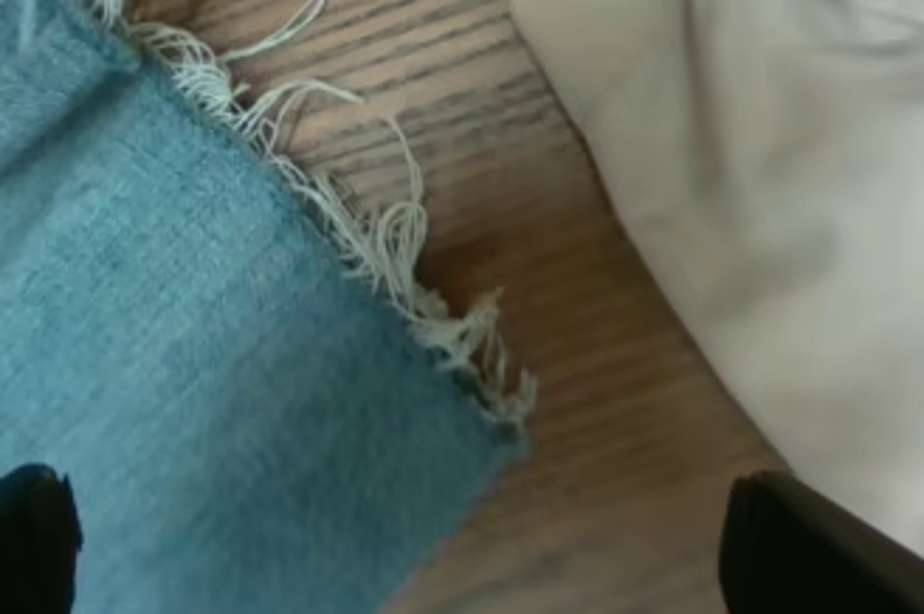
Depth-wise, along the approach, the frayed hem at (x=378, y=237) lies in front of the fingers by 8.6 cm.
